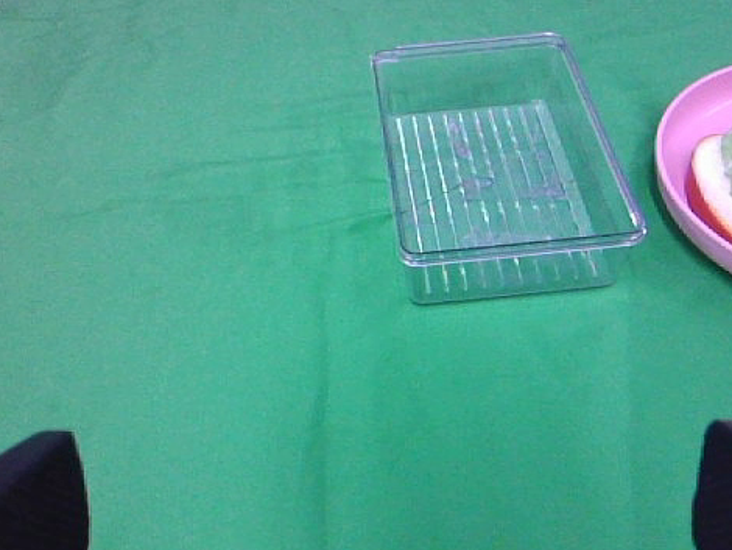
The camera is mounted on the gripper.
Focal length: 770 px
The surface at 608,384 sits 0.405 metres from the camera.
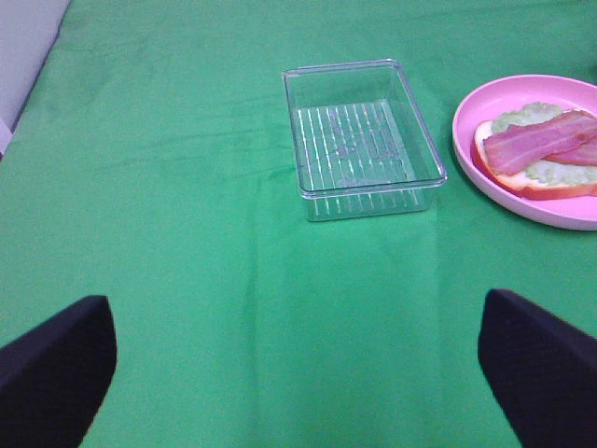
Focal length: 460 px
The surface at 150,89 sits 0.584 metres from the camera.
